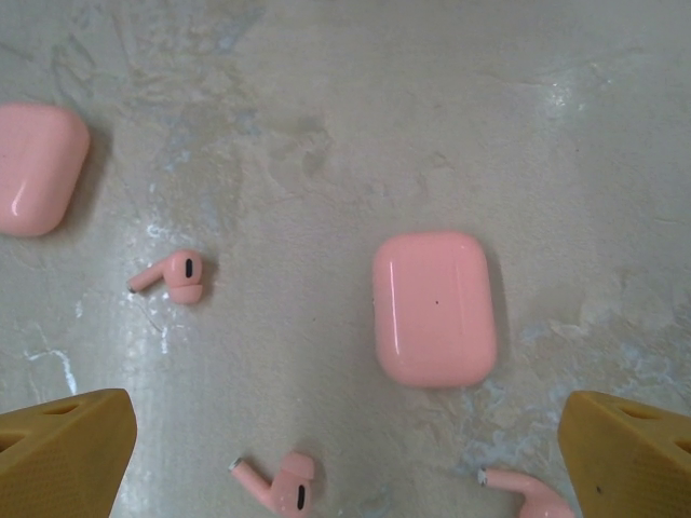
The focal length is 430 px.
Depth of the worktop @ (324, 108) from the viewer?
A: 11.5 cm
B: 35.3 cm
C: 20.2 cm
C
Can you tell if the shut pink case @ (434, 308) is more than 30 cm away from the camera?
A: Yes
B: No
B
Depth to the spot at (144, 351), please.
A: 17.5 cm
B: 59.8 cm
C: 32.3 cm
A
Which has the lower depth value, the spot at (579, 448) or the spot at (241, 29)?
A: the spot at (579, 448)
B: the spot at (241, 29)
A
So how far away from us is the spot at (550, 228) in this picture?
A: 9.2 cm
B: 18.4 cm
C: 4.6 cm
D: 2.3 cm
B
Please report the distance between the lens and the spot at (369, 341).
A: 8.3 cm
B: 36.1 cm
C: 75.2 cm
D: 17.4 cm
D
Let me check the distance from the spot at (369, 341) to the shut pink case @ (434, 308).
A: 0.8 cm
B: 1.3 cm
C: 3.3 cm
D: 2.0 cm
C
